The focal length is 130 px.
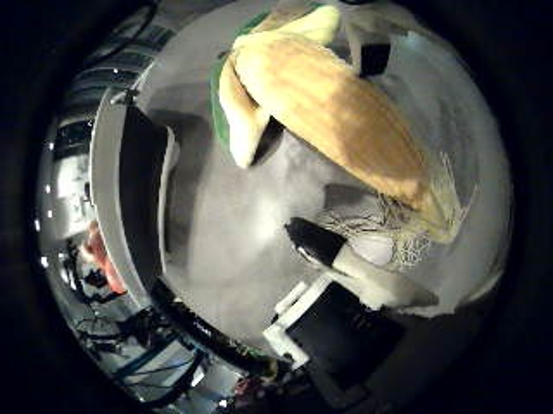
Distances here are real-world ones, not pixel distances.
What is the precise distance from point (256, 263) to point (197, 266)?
130 millimetres

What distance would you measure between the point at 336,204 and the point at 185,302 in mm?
464

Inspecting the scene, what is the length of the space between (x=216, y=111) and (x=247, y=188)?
77 millimetres

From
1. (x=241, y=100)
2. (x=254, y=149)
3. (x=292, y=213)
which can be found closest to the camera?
(x=241, y=100)

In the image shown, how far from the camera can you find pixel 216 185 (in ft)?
0.479

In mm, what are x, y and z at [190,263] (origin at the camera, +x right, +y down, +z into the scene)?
(-153, 110, 202)

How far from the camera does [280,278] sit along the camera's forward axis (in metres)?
0.139

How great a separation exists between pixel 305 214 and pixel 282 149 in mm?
63

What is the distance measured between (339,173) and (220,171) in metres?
0.124

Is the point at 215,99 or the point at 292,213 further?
the point at 292,213

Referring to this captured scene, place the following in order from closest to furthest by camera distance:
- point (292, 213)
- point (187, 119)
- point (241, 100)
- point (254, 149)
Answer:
point (241, 100) → point (254, 149) → point (292, 213) → point (187, 119)

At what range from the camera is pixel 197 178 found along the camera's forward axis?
155 mm

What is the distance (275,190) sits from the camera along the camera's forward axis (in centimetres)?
12.3

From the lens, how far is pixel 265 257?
140 millimetres

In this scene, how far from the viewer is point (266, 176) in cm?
12.3

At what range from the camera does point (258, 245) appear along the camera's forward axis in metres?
0.141

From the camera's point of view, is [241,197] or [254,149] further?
[241,197]

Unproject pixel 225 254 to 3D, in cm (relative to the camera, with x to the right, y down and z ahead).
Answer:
(-6.5, 6.8, 16.2)

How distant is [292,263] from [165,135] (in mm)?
213

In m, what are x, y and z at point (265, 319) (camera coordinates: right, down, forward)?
(-0.014, 0.190, 0.166)

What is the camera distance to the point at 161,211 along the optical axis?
164mm

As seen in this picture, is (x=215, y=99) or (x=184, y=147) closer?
(x=215, y=99)

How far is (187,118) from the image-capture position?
0.475 ft
